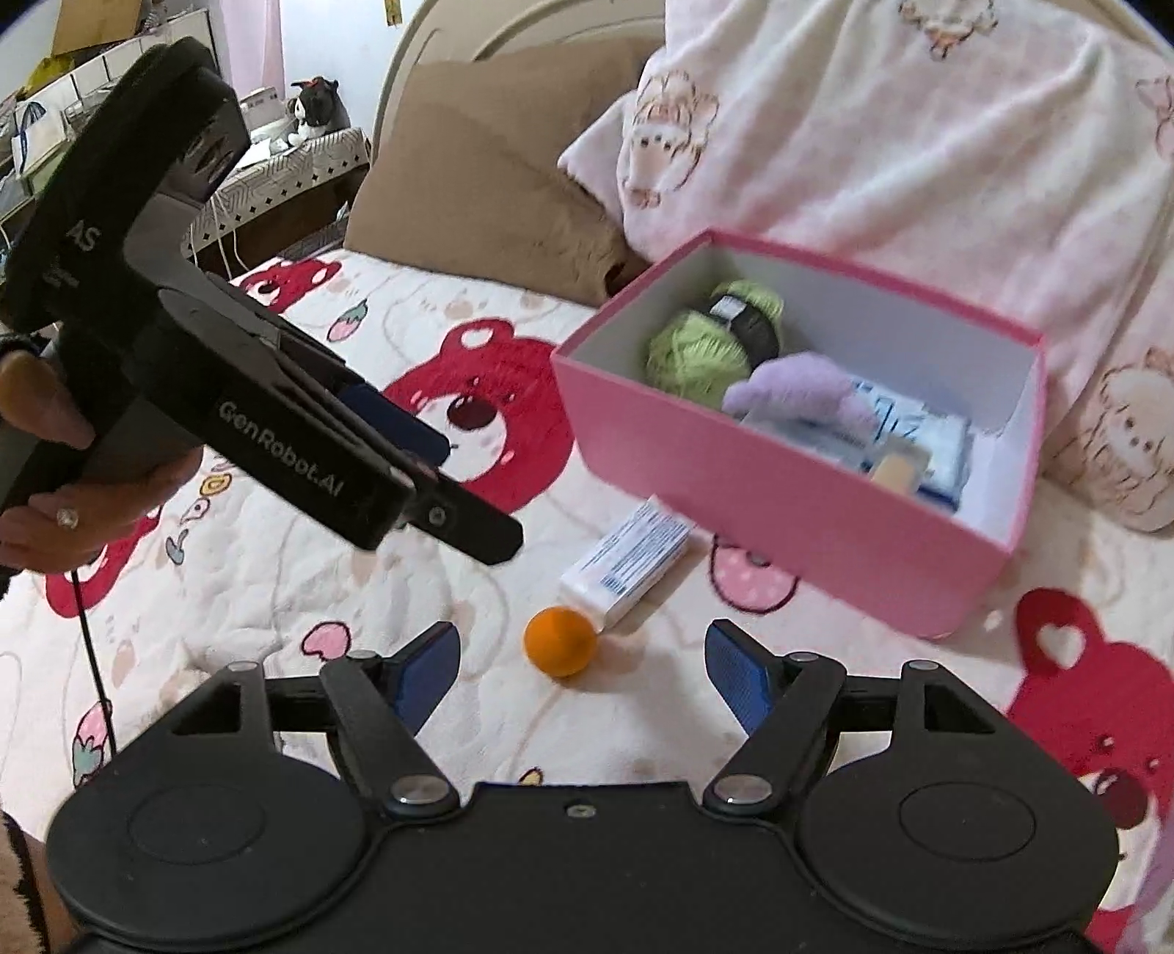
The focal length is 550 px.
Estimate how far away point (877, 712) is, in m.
0.079
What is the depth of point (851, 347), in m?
0.383
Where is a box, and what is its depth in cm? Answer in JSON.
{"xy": [793, 500], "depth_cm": 26.7}
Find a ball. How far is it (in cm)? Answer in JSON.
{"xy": [560, 641], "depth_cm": 28.0}
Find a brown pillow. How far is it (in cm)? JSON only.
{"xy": [500, 184], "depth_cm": 54.7}
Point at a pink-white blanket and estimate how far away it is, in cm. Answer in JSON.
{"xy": [918, 133], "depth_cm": 27.3}
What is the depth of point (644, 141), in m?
0.410
